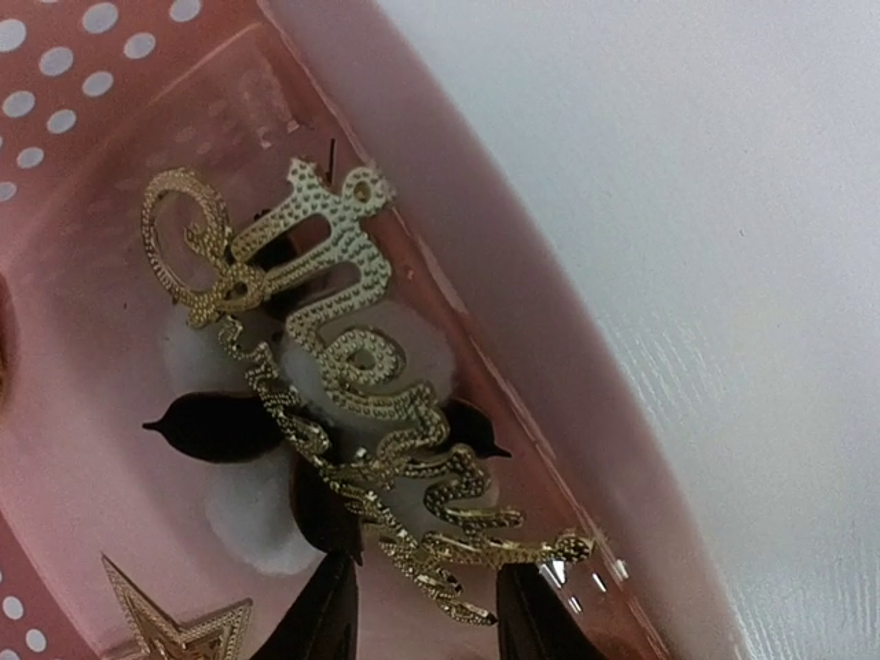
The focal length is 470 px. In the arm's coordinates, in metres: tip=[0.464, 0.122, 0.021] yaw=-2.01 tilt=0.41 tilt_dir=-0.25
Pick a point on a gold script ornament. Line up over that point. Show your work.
Gold script ornament: at (344, 371)
Going straight down, the gripper lands at: (427, 572)
Gap right in the picture ≈ -0.011 m
Gap up in the picture ≈ 0.047 m
Picture right, in the arm's axes = (cos(yaw), sin(yaw)) = (cos(-2.01), sin(-2.01)) = (-0.425, -0.905)
Picture up, in the arm's axes = (-sin(yaw), cos(yaw)) = (0.905, -0.425)
Move = gap right × picture right + gap up × picture up = -0.011 × (-0.425, -0.905) + 0.047 × (0.905, -0.425) = (0.047, -0.010) m
Target = tip + move = (0.464, 0.122) + (0.047, -0.010) = (0.511, 0.112) m
Distance to move = √(0.047² + (-0.010)²) = 0.048 m
Lined up already (within 0.02 m)? 0.048 ≥ 0.02, so no
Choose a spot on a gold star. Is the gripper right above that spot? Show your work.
Gold star: at (172, 626)
Going straight down, the gripper lands at: (427, 572)
Gap right in the picture ≈ -0.088 m
Gap up in the picture ≈ -0.046 m
Picture right, in the arm's axes = (cos(yaw), sin(yaw)) = (cos(-2.01), sin(-2.01)) = (-0.425, -0.905)
Picture up, in the arm's axes = (-sin(yaw), cos(yaw)) = (0.905, -0.425)
Move = gap right × picture right + gap up × picture up = -0.088 × (-0.425, -0.905) + (-0.046) × (0.905, -0.425) = (-0.004, 0.099) m
Target = tip + move = (0.464, 0.122) + (-0.004, 0.099) = (0.460, 0.221) m
Distance to move = √((-0.004)² + 0.099²) = 0.099 m
Lined up (within 0.02 m)? 0.099 ≥ 0.02, so no
